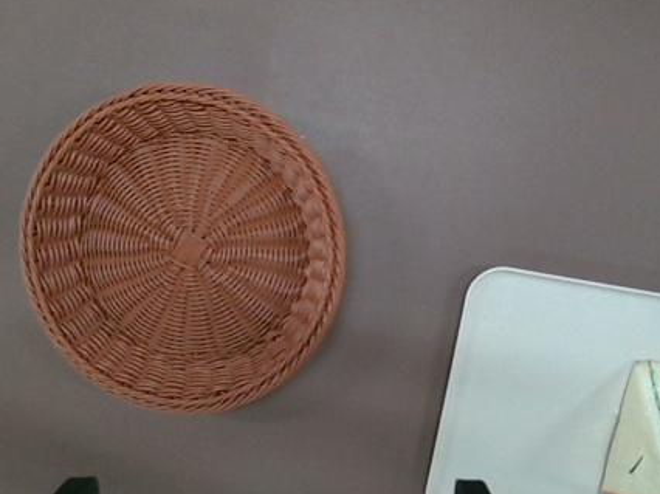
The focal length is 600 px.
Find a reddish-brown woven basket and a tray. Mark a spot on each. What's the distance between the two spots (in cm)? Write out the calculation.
Reddish-brown woven basket: at (183, 236), depth ≈ 56.7 cm
Tray: at (547, 344), depth ≈ 58.2 cm
Offset in the image plane ≈ 36.4 cm
Depth offset = 58.2 − 56.7 = 1.5 cm
Straight-line distance = √(offset in the image plane² + depth offset²) = √(36.4² + 1.5²) = 36.4 cm
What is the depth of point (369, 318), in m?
0.586
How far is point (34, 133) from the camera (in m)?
0.574
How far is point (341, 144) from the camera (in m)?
0.562
